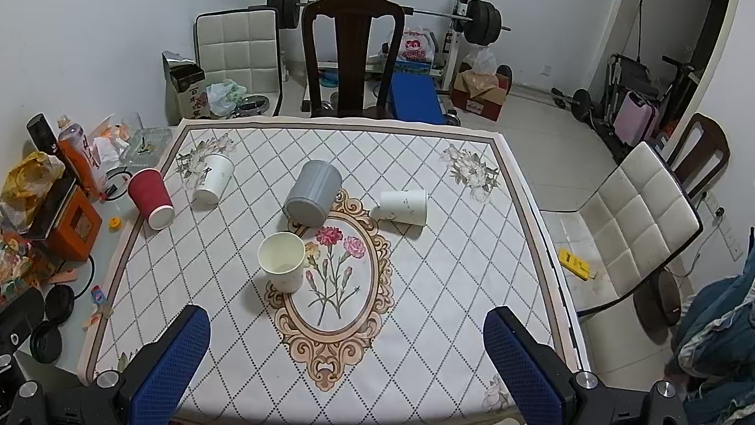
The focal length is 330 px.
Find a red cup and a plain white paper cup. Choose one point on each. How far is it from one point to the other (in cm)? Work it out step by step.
Red cup: at (147, 189), depth ≈ 56.9 cm
Plain white paper cup: at (281, 255), depth ≈ 50.2 cm
Difference in the image plane ≈ 31.3 cm
Depth difference = 56.9 - 50.2 = 6.7 cm
Total distance = sqrt(difference in the image plane^2 + depth difference^2) = sqrt(31.3^2 + 6.7^2) = 32.0 cm
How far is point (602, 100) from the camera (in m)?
2.252
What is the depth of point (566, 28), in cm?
197.3
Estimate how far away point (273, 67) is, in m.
1.399
